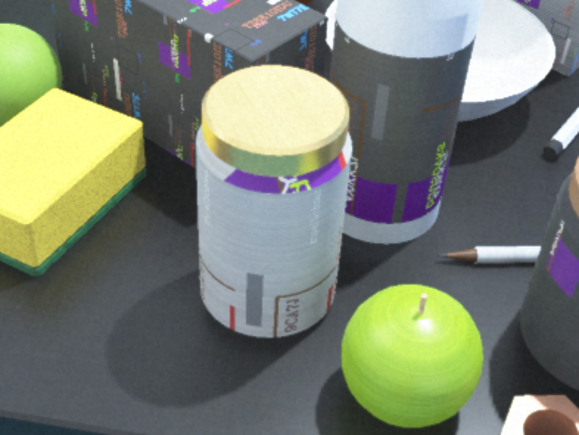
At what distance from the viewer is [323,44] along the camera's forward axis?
0.481 m

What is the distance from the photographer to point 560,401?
0.387m

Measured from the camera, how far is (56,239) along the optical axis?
0.455 m

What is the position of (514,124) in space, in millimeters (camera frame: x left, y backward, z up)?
(-145, -567, 60)

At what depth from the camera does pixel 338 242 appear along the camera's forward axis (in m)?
0.411

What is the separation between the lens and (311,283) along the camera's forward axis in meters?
0.409

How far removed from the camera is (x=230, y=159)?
36.1 centimetres

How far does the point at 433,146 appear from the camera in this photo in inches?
17.43

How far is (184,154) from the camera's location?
0.519m

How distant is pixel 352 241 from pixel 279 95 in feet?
0.424

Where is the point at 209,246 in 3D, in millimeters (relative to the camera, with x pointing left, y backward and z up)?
(36, -403, -13)

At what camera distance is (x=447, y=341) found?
367 millimetres

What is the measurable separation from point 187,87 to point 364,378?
0.196 m

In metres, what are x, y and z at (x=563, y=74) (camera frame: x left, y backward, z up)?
(-0.191, -0.612, 0.100)
